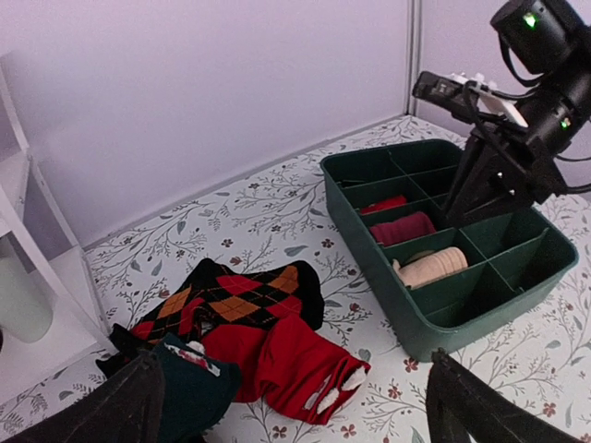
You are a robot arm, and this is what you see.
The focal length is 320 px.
Estimate depth: pixel (x=95, y=58). Answer: 355 millimetres
depth check: pixel (x=437, y=156) beyond pixel (x=375, y=365)? Return a boolean. Answer: true
What is the distance between the camera and pixel (x=548, y=134)? Answer: 193 millimetres
Please determine whether pixel (x=492, y=101) is closer to the camera than pixel (x=488, y=16). Return a boolean. Answer: true
How far does pixel (x=326, y=221) lie from the point of view of this shot? Answer: 469 millimetres
Please determine how far apart pixel (x=548, y=134) and pixel (x=437, y=156) are. Answer: 294 millimetres
Compute the norm of the vector from pixel (x=375, y=365) to pixel (x=488, y=16). Answer: 739 millimetres
